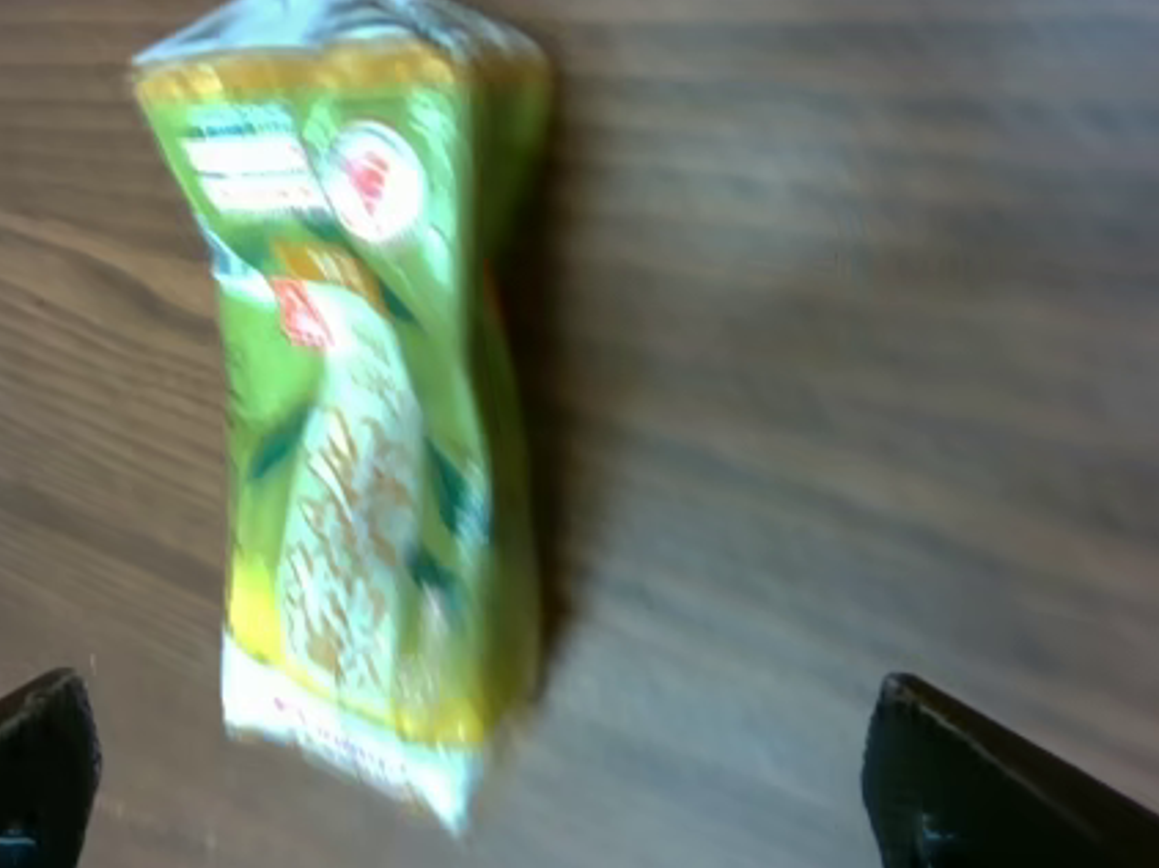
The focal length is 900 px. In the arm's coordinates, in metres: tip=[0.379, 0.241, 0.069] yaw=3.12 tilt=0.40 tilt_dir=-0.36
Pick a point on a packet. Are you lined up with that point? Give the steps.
Packet: pixel (347, 103)
Spot straight below the gripper: (633, 476)
Offset right in the image ≈ -0.027 m
Offset up in the image ≈ 0.063 m
Image right, in the arm's axes = (cos(yaw), sin(yaw)) = (cos(3.12), sin(3.12)) = (-1.000, 0.022)
Image up, in the arm's axes = (-sin(yaw), cos(yaw)) = (-0.022, -1.000)
Move = offset right × image right + offset up × image up = -0.027 × (-1.000, 0.022) + 0.063 × (-0.022, -1.000) = (0.026, -0.064) m
New position = tip + move = (0.379, 0.241) + (0.026, -0.064) = (0.405, 0.177) m
Length of the move = √(0.026² + (-0.064)²) = 0.069 m
Lined up (within 0.02 m)? 0.069 ≥ 0.02, so no
